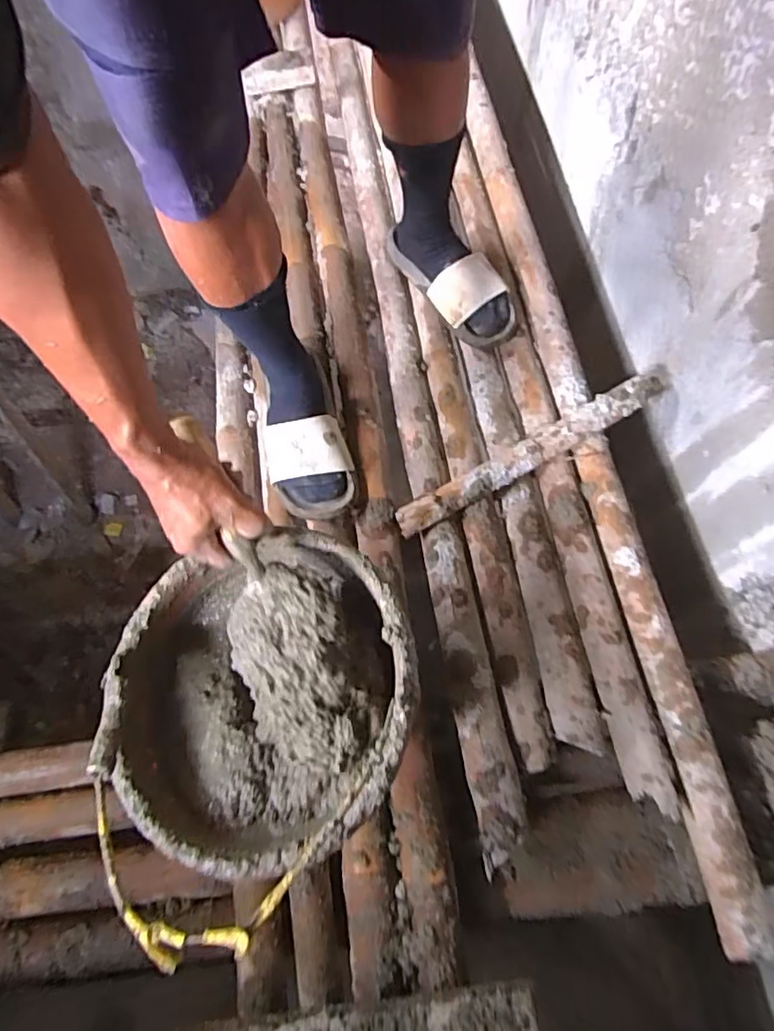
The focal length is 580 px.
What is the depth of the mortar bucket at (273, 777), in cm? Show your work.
Endpoints: (240, 537), (240, 955)
True size ~ 36.3 cm
Size in the image = 955 - 537 = 418 px
Distance from the camera = focal length * true size / size in the image = 580 * 36.3 / 418 = 50.4 cm
